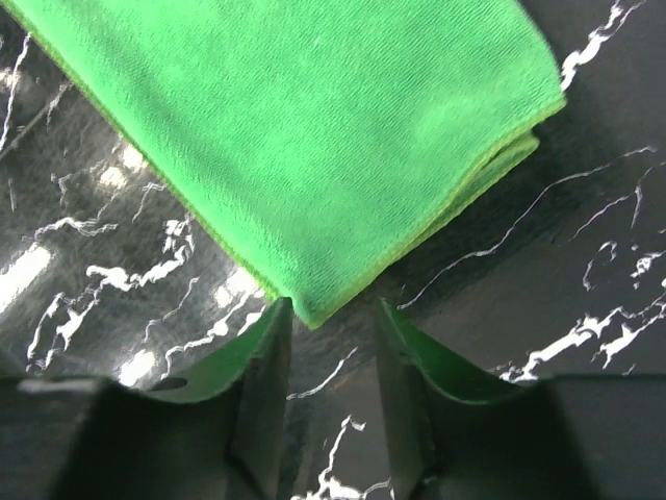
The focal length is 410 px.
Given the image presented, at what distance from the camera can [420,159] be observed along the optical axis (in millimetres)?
157

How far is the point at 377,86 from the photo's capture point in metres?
0.154

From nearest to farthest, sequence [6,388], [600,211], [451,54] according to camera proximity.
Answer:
[6,388]
[451,54]
[600,211]

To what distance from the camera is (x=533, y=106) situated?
14.6 cm

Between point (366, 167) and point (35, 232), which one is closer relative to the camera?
point (366, 167)

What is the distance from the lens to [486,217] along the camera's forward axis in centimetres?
17.9

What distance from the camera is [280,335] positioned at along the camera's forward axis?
4.53 inches

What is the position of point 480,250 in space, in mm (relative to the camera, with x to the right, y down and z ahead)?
(64, -2, 183)

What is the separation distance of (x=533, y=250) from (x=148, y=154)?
16.8 centimetres

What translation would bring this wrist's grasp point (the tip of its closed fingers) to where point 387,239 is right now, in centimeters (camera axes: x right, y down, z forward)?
(2.2, -2.6, 1.4)

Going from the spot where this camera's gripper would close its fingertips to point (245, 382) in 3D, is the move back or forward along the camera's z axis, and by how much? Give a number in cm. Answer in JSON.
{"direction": "back", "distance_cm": 7.3}

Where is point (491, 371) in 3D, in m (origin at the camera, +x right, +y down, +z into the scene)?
(0.075, 0.057, 0.196)

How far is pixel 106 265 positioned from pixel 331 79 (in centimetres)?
14.0

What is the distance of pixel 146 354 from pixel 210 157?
0.371 feet

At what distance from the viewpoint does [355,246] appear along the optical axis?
165 millimetres

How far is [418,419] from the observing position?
0.236 ft

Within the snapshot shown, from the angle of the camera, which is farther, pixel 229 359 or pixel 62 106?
pixel 62 106

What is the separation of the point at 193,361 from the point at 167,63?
14.0 cm

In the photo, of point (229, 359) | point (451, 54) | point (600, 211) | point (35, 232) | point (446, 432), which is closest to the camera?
point (446, 432)

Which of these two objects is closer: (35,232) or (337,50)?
(337,50)

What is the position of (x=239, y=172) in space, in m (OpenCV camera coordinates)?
(-0.039, -0.033, 0.163)

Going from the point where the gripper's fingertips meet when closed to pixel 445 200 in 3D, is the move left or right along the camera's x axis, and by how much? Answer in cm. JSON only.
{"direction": "right", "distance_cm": 4.4}

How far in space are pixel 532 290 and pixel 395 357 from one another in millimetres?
116

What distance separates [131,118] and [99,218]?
6.1 cm

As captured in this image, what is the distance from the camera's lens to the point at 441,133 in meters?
0.154

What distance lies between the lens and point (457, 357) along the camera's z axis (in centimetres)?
9.1

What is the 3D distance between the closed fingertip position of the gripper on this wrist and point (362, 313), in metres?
0.048
